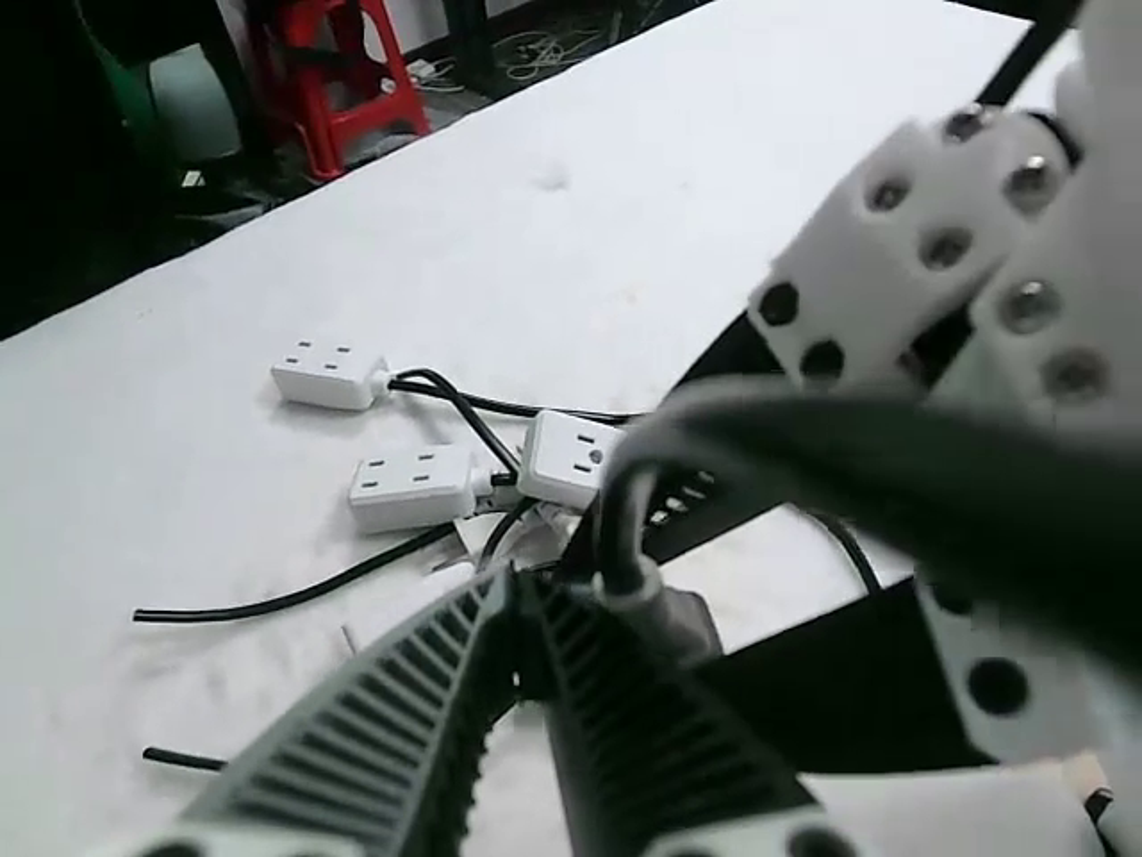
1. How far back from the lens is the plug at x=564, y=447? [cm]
30.2 cm
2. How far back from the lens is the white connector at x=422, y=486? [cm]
31.9 cm
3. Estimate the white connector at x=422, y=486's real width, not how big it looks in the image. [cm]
3.2 cm
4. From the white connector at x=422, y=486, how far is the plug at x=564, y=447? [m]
0.061 m
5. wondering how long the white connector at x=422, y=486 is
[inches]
2.2 in
